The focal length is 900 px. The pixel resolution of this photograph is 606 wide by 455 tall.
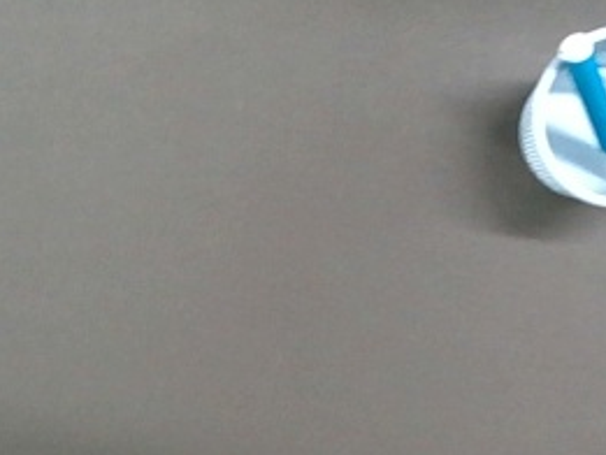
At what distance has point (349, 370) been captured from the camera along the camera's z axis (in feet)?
1.856

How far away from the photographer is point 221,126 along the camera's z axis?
57.1 cm

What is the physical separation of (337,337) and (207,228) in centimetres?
10.6

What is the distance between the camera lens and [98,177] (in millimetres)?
579

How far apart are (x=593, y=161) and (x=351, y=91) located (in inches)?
5.95

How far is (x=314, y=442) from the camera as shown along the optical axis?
0.569m

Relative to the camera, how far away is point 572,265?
551 mm

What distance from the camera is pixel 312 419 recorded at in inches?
22.38

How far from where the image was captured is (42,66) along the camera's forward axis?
1.907 ft

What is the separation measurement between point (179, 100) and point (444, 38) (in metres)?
0.166

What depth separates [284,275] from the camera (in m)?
0.569

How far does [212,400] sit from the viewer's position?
22.64 inches

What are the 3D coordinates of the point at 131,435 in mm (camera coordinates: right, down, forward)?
(-111, 135, 581)

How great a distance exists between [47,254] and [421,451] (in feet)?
0.880

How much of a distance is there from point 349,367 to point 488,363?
0.088 m

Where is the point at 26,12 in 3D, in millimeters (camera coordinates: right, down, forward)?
(-167, -128, 582)

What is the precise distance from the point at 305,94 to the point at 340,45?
0.036m

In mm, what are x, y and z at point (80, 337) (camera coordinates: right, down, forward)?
(-142, 72, 583)
